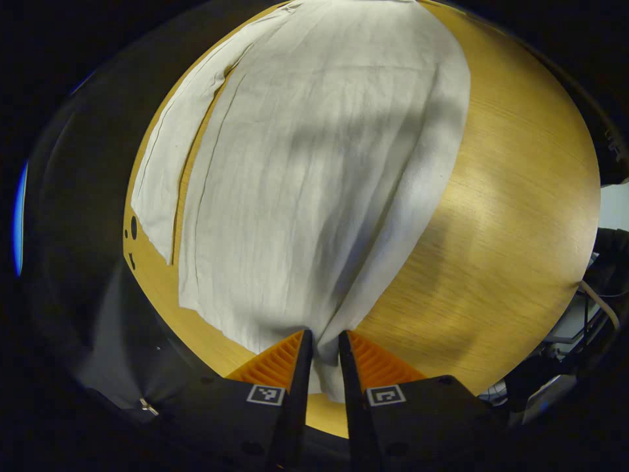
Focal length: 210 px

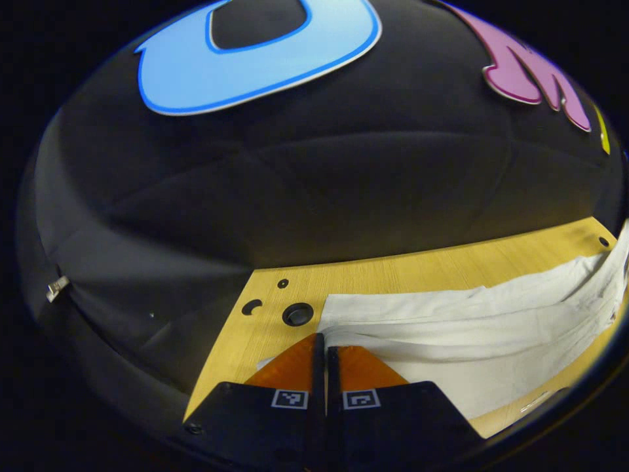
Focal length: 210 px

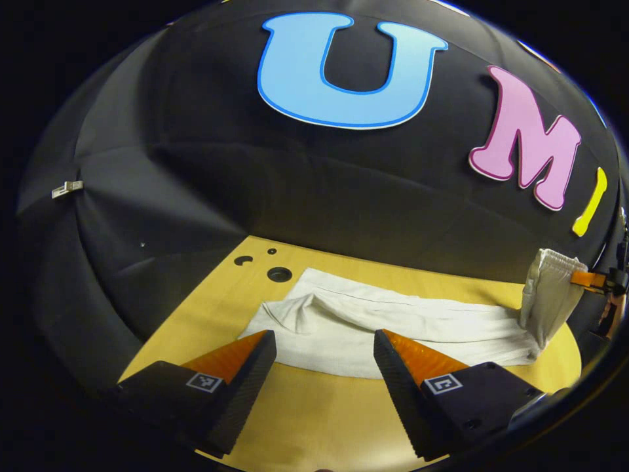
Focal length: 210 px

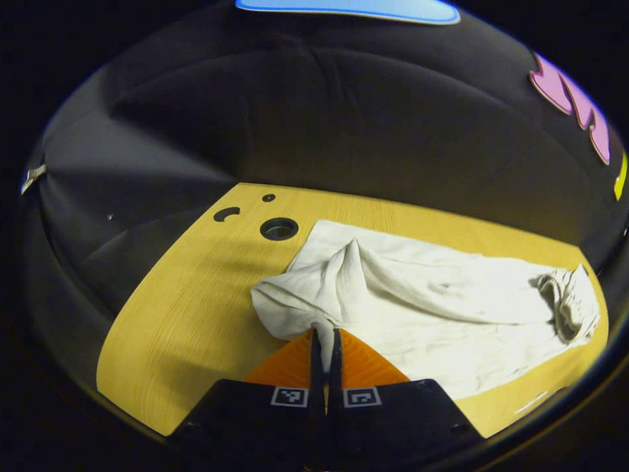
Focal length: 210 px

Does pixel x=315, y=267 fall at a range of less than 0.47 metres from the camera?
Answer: yep
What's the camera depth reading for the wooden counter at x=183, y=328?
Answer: 0.161 metres
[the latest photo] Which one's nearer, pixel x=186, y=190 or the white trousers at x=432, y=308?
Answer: the white trousers at x=432, y=308
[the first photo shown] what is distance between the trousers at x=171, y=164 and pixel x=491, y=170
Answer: 0.356 metres
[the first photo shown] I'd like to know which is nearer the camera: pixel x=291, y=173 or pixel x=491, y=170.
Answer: pixel x=491, y=170
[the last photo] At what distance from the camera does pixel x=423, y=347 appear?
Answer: 0.147 metres
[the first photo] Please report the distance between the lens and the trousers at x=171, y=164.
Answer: 0.236 metres
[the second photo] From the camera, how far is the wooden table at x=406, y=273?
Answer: 0.342 metres
